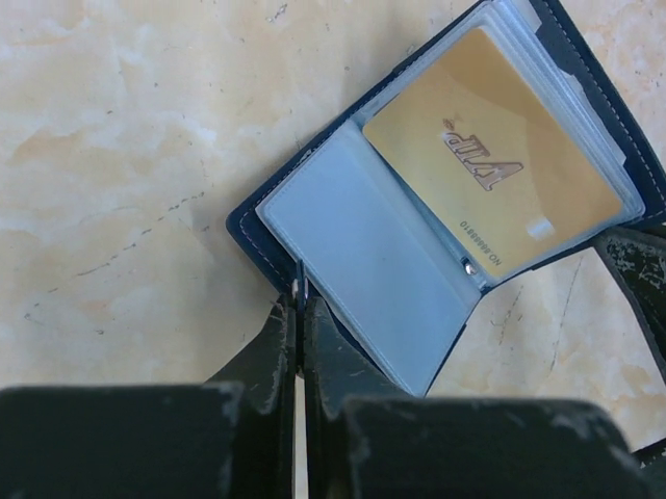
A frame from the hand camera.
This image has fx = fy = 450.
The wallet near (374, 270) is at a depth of 0.169 m.
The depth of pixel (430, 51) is 0.163 m.
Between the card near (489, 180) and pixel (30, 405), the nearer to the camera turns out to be pixel (30, 405).
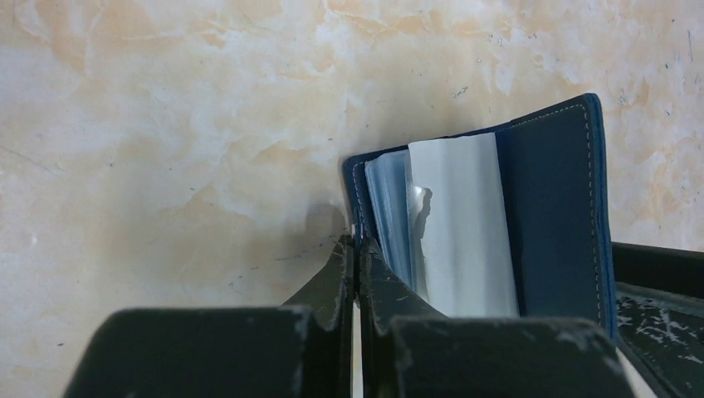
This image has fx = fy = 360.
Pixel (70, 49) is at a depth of 0.112 m.
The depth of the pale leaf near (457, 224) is 0.150 m.
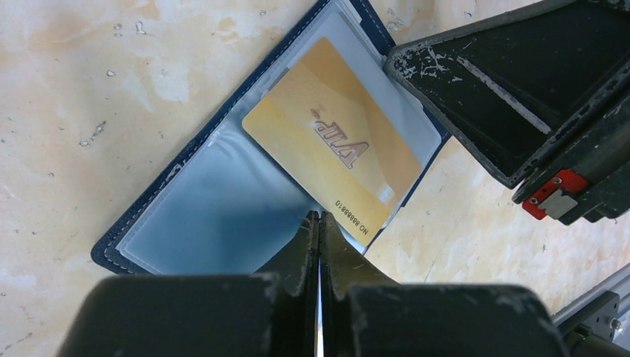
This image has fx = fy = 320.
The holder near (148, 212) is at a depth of 0.118 m.
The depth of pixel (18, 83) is 0.101 m.
